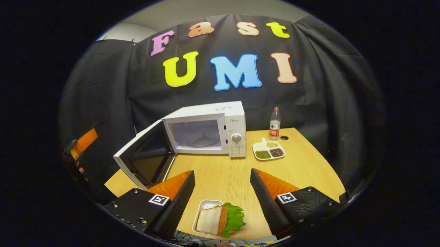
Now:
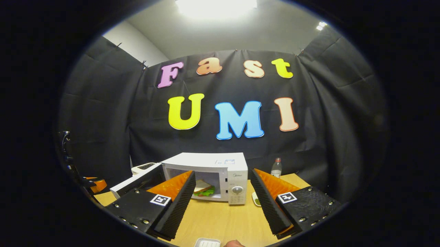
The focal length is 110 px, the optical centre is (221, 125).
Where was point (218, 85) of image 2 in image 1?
[211, 44]
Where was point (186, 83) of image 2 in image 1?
[179, 45]
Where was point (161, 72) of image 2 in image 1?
[152, 42]
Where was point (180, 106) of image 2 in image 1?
[175, 66]
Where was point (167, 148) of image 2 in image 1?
[167, 107]
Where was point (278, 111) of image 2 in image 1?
[275, 64]
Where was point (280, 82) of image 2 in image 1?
[276, 40]
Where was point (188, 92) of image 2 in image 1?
[182, 52]
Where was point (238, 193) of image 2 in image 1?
[237, 143]
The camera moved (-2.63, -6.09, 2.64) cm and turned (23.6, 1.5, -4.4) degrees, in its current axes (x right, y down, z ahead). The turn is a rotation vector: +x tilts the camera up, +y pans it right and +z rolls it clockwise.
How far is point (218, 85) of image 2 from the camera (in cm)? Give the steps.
Same point in image 1: (211, 44)
Lens distortion: too large to triangulate
Depth ≈ 82.2 cm
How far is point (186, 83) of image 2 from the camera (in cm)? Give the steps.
Same point in image 1: (179, 45)
Lens distortion: too large to triangulate
Depth ≈ 86.6 cm
